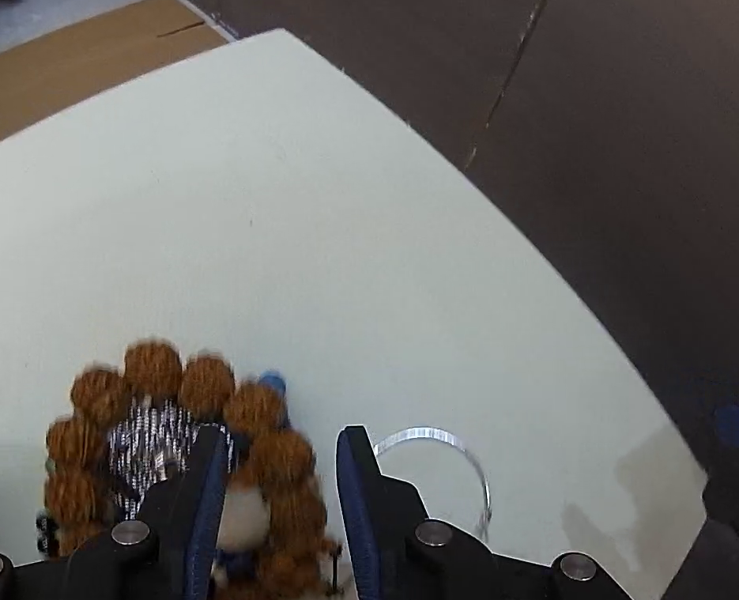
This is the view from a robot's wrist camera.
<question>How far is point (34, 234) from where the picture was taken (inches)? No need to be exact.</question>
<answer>Approx. 7 in</answer>
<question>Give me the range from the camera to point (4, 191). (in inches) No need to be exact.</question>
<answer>Approx. 7 in</answer>
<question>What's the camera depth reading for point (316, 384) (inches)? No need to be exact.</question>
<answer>Approx. 7 in</answer>
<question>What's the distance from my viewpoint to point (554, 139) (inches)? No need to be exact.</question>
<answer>Approx. 22 in</answer>
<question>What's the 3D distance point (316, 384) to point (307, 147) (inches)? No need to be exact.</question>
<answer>Approx. 5 in</answer>
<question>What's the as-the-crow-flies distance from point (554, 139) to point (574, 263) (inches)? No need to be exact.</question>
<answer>Approx. 7 in</answer>
